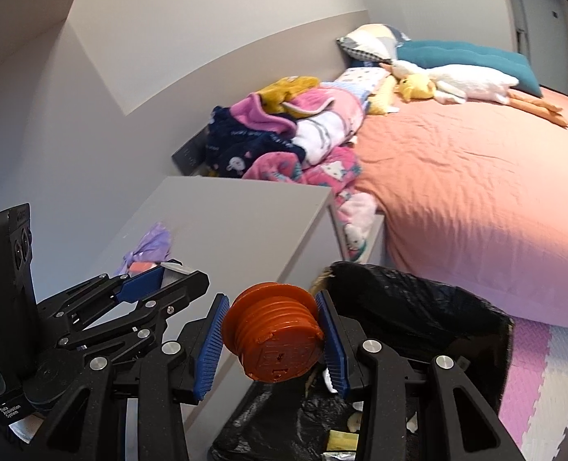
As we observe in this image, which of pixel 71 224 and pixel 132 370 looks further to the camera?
pixel 71 224

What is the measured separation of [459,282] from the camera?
69.7cm

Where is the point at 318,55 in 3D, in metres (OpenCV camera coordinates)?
(0.209, -0.995, 1.167)

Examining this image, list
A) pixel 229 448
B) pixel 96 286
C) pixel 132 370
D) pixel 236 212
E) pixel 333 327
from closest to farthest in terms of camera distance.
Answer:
pixel 132 370 → pixel 333 327 → pixel 96 286 → pixel 229 448 → pixel 236 212

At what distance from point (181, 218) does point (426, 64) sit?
1653 mm

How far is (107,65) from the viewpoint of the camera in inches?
16.46

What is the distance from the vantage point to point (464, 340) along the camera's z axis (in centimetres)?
30.7

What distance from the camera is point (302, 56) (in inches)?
41.38

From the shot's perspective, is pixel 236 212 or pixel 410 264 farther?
pixel 410 264

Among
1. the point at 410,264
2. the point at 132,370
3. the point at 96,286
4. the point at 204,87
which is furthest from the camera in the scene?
the point at 410,264

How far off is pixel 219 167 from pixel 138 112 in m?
0.286

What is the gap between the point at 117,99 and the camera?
0.479 metres

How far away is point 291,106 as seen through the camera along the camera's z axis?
730mm

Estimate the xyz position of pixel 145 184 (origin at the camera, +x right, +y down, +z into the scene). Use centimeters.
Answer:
(-38.0, -12.9, 61.1)

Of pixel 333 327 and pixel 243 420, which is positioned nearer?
pixel 333 327

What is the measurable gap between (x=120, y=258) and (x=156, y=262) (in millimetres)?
154

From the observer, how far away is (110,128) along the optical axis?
489mm

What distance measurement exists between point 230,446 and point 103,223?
0.581 meters

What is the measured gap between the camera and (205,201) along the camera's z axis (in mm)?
488

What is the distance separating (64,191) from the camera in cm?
42.4

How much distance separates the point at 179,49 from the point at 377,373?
853mm

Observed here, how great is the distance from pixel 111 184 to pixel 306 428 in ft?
2.400

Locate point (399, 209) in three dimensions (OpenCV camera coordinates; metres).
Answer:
(0.348, -0.065, 0.703)
